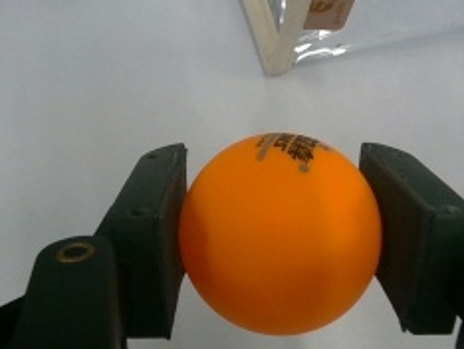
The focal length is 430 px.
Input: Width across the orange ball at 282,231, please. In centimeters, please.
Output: 4.1
